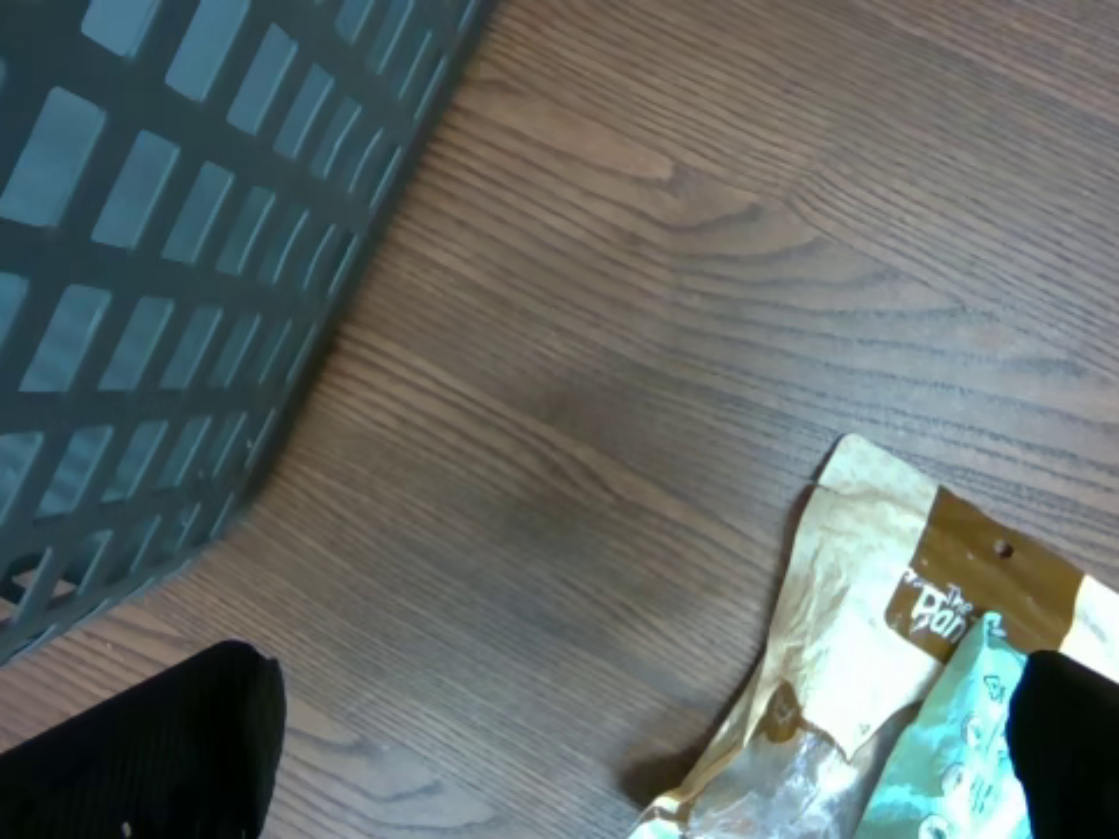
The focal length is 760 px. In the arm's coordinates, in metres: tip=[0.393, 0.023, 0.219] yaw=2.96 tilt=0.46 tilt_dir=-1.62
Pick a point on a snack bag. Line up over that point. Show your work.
Snack bag: pixel (905, 562)
Where the gripper would land: (666, 503)
Offset right in the image: about 0.092 m
Offset up in the image: about -0.019 m
Image right, in the arm's axes = (cos(yaw), sin(yaw)) = (cos(2.96), sin(2.96)) = (-0.984, 0.181)
Image up, in the arm's axes = (-sin(yaw), cos(yaw)) = (-0.181, -0.984)
Move = offset right * image right + offset up * image up = 0.092 * (-0.984, 0.181) + (-0.019) * (-0.181, -0.984) = (-0.087, 0.035) m
Goal = tip + move = (0.393, 0.023) + (-0.087, 0.035) = (0.306, 0.058) m
Distance to move = sqrt((-0.087)^2 + 0.035^2) = 0.094 m
Lined up to begin with (within 0.02 m)? 0.094 >= 0.02, so no
